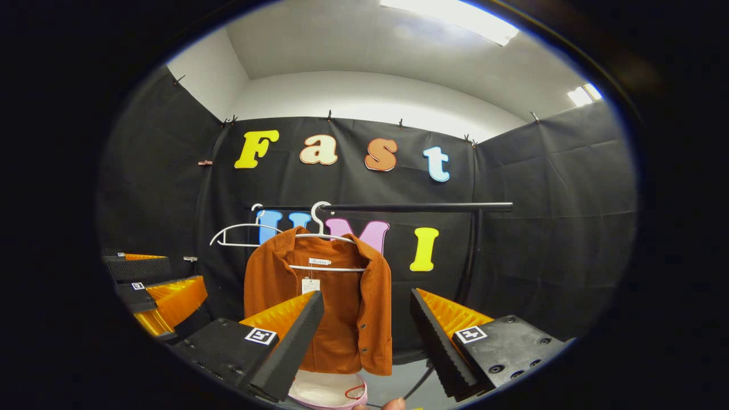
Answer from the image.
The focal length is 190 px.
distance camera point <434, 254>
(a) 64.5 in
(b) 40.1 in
b
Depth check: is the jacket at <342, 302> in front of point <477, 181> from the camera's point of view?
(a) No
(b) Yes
b
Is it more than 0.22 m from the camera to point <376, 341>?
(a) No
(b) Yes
b
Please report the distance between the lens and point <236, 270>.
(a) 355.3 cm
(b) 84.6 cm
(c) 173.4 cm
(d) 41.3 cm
b
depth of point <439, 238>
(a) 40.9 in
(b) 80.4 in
a
